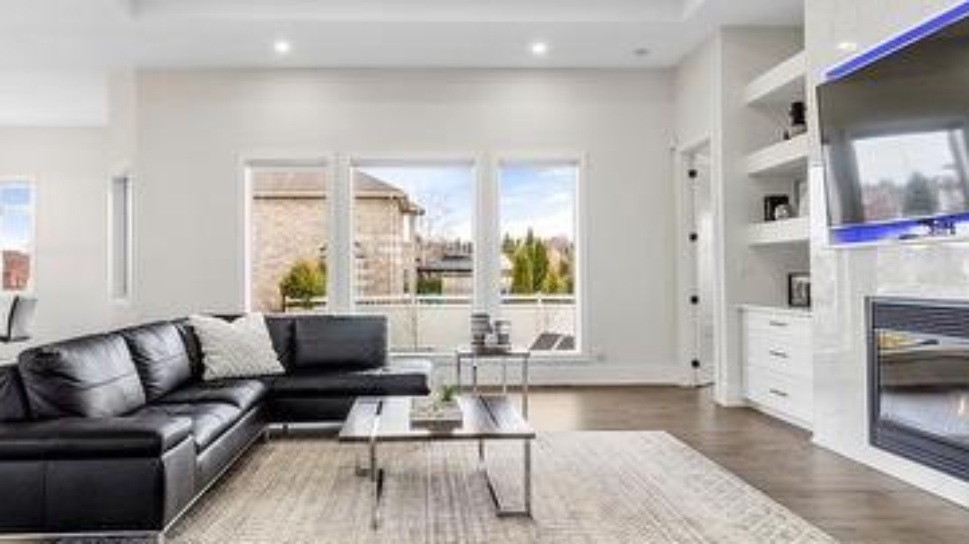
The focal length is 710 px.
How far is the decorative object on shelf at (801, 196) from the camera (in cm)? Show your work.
Edges: (800, 176), (801, 216)
True size ≈ 32.5 cm
Apparent size = √((801 - 800)² + (216 - 176)²) = 40 px
Depth = focal length × true size / apparent size = 710 × 32.5 / 40 = 576.9 cm
